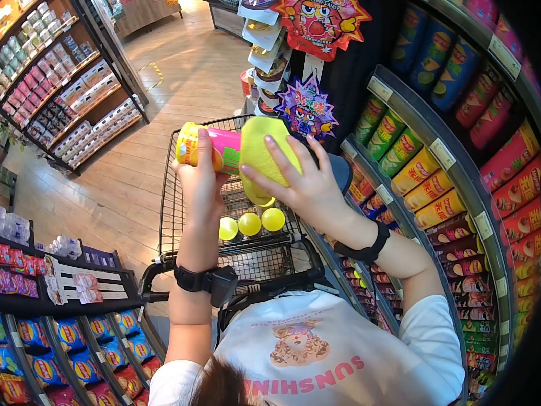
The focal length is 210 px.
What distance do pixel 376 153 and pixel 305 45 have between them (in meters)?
0.383

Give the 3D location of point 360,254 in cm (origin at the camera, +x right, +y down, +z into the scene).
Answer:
(15.5, 8.6, 32.2)

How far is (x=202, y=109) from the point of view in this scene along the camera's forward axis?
6.001 feet

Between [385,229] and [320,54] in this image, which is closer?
[385,229]

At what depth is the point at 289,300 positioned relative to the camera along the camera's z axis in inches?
15.19

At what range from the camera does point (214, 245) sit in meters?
0.285

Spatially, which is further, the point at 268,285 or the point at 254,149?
the point at 268,285

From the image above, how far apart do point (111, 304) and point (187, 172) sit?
1.269 meters

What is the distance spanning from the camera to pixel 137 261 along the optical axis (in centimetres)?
136.6

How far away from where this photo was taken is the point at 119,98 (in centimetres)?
158.5

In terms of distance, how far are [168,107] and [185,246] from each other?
6.885 ft

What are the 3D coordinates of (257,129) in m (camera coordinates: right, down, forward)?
(-0.017, -0.110, 0.301)

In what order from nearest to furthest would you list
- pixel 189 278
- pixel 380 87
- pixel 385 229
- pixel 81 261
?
pixel 189 278
pixel 385 229
pixel 380 87
pixel 81 261

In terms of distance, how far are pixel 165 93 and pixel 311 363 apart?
257.5 centimetres

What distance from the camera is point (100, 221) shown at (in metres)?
1.406

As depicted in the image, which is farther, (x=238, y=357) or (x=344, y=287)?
(x=344, y=287)

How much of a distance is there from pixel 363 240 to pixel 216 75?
2331mm

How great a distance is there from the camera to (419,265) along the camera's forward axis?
0.281 metres

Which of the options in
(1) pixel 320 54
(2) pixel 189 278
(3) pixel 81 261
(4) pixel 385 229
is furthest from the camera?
(3) pixel 81 261

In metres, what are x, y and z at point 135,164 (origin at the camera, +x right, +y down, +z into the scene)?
(-1.255, -0.352, 1.622)

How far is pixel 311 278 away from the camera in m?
0.460

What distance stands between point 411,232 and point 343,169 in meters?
0.435

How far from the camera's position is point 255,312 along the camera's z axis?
1.189 ft
